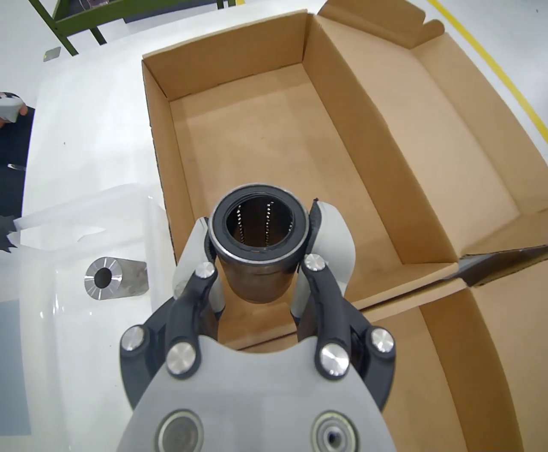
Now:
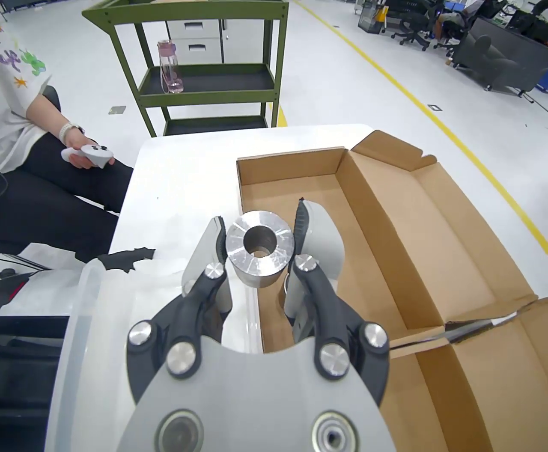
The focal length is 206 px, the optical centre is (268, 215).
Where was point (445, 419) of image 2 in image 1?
[451, 372]
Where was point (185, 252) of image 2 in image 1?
[107, 206]
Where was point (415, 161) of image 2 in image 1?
[416, 31]
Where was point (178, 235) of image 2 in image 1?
[96, 184]
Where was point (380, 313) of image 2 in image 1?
[367, 246]
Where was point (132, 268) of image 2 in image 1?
[13, 240]
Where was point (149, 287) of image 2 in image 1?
[72, 256]
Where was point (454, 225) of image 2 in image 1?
[470, 120]
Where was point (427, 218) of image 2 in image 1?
[435, 109]
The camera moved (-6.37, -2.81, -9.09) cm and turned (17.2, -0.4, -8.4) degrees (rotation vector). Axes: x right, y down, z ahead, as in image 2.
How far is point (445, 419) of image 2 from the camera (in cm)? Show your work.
Same point in image 1: (451, 372)
Lens distortion: too large to triangulate
Depth by eye ≈ 20.7 cm
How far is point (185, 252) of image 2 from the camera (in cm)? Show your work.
Same point in image 1: (107, 206)
Lens distortion: small
With the camera's turn undone = (107, 206) rotated by (-17.2, 0.4, 8.4) degrees = (105, 245)
Parallax in x = 105 − 185 = -80 px
Pixels from centre = 105 − 268 = -163 px
Depth = (focal length × move right − pixels from centre × move ahead) ÷ parallax = (206 × (-6.37) − (-163) × (-9.09)) ÷ (-80) = (-1312.22 − 1481.67) ÷ (-80) = -2793.89 ÷ (-80) = 34.9 cm
